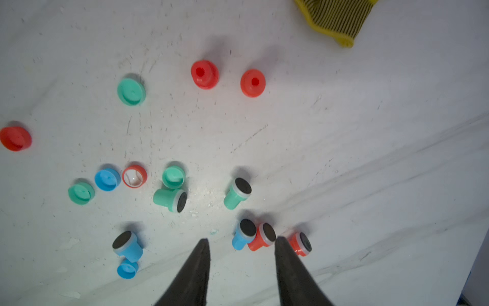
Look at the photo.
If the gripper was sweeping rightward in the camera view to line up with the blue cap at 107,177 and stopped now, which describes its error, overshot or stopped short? overshot
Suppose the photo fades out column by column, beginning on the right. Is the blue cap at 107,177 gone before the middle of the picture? no
